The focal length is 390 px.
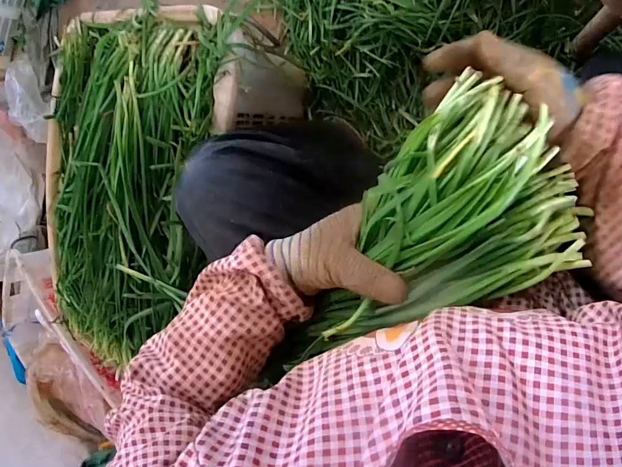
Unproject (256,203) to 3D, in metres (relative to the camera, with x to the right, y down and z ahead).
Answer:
(-0.057, -0.030, 0.406)

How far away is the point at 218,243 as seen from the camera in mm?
413

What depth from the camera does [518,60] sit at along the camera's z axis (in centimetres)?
21.6

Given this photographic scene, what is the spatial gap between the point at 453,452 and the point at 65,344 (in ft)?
3.27

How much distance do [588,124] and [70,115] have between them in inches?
32.70

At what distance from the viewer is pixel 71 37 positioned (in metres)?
0.57

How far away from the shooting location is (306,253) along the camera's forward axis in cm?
31.9

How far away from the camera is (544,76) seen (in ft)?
0.70

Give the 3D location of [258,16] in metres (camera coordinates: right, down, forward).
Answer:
(-0.143, -0.494, 0.805)

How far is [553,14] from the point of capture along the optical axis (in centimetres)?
53.2

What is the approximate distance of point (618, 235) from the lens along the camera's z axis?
229 millimetres

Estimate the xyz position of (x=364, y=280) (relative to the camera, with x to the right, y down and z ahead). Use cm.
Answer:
(4.0, 3.6, 29.3)

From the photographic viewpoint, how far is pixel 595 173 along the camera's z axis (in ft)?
0.74

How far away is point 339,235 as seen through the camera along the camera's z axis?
32.2 cm

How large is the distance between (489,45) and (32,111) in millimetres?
1396
